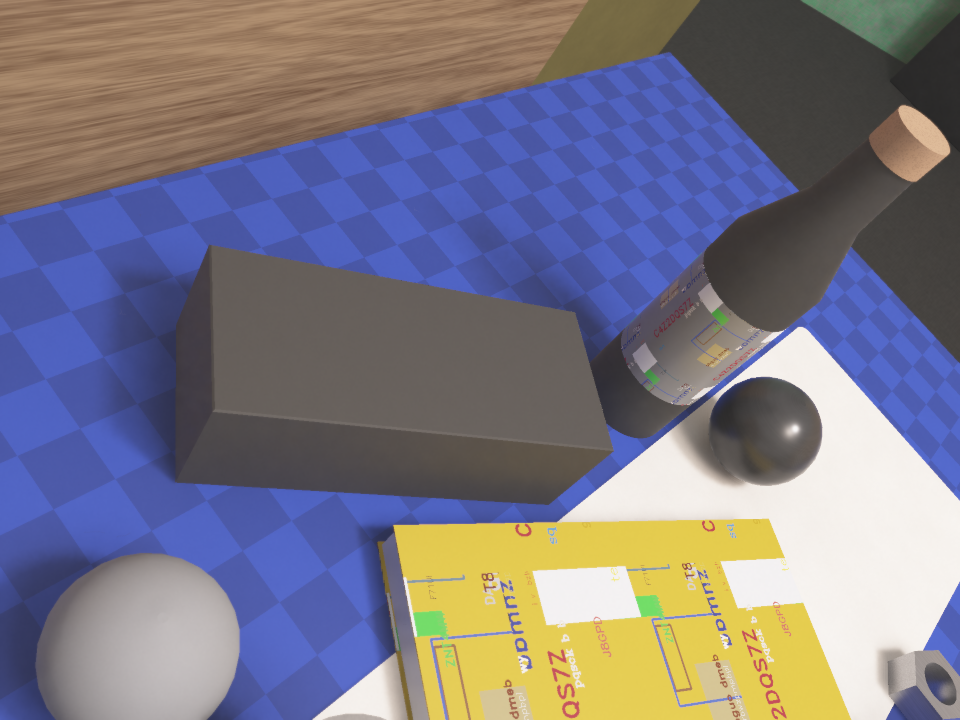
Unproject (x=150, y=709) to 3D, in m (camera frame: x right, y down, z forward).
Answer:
(-0.105, 0.112, 0.291)

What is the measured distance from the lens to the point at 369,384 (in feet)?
1.296

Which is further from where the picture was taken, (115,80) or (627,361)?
(115,80)

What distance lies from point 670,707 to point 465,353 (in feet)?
0.632

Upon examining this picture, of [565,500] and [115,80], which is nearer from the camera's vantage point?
[565,500]

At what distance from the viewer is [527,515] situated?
0.479 m

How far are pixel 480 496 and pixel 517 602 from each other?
0.063 m

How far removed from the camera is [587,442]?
439 millimetres

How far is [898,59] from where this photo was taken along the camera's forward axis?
3.172 meters

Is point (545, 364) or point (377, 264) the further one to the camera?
point (377, 264)

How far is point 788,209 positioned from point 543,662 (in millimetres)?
244

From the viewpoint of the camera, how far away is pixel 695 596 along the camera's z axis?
1.560ft

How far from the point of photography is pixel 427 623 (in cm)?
39.3

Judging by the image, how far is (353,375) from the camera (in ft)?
1.291

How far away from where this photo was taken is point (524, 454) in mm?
431

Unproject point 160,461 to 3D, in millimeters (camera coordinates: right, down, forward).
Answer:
(-139, 44, 398)

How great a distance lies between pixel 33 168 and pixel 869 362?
62.8 cm
